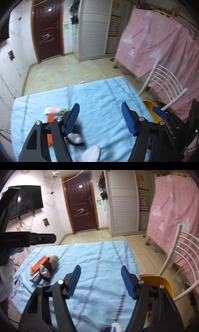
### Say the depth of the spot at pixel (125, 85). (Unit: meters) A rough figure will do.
About 0.3m

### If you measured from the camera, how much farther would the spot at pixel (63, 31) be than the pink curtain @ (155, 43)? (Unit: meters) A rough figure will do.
About 0.7m

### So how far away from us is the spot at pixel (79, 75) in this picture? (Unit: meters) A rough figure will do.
About 1.5m

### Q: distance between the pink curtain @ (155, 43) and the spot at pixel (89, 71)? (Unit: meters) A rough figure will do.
About 1.4m

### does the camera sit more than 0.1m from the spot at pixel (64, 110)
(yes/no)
Yes

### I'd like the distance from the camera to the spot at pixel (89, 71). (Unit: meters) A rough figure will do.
About 1.6m

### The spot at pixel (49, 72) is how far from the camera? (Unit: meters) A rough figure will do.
About 1.5m

